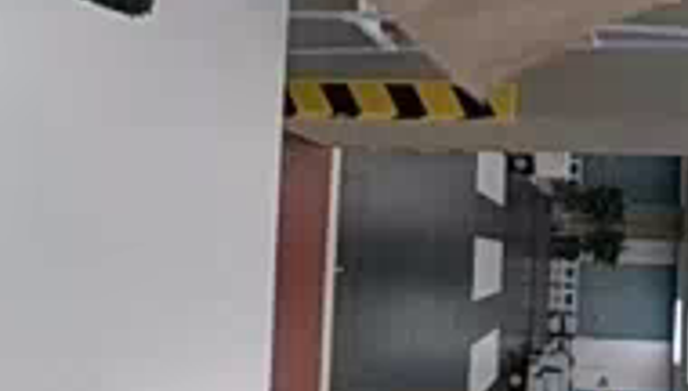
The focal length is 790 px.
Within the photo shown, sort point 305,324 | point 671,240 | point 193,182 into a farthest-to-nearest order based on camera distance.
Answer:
point 671,240 > point 305,324 > point 193,182

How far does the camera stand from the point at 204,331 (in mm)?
471

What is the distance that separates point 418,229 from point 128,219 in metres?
4.215

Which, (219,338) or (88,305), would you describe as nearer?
(88,305)

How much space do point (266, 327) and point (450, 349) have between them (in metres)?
5.296

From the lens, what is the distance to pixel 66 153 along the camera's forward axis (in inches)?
14.13

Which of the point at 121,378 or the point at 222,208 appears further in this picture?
the point at 222,208

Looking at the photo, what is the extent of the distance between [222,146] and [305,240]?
2.415 meters

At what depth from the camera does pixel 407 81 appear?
2172mm

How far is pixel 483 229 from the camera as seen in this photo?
23.079ft

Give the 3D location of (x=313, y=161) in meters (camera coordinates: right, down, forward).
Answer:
(-0.103, -0.126, 2.944)

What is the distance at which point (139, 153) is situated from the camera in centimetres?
40.9

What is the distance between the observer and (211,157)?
475 millimetres

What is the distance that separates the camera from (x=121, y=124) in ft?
1.294

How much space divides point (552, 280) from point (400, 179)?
7.631 metres

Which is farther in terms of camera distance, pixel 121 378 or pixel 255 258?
pixel 255 258

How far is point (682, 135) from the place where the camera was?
2257mm

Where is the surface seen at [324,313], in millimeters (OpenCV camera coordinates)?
(-68, 459, 3095)

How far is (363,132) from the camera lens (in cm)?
251.0

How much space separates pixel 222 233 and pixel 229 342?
2.74 inches

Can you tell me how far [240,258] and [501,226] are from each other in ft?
25.408

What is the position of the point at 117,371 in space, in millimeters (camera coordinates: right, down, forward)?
(-107, 85, 397)

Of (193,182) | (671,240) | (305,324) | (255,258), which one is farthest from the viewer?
(671,240)
